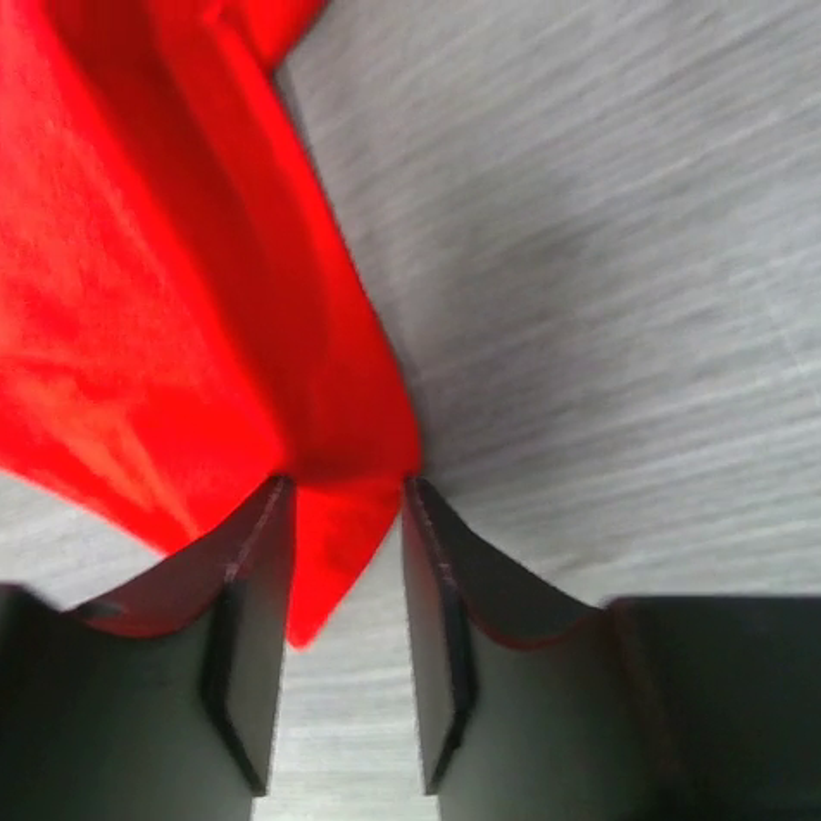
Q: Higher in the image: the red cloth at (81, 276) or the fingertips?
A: the red cloth at (81, 276)
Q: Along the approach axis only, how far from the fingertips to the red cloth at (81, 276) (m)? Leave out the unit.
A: 0.041
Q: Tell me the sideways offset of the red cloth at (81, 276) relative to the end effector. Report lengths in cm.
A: 6.1 to the left
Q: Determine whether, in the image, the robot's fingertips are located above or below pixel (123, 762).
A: above
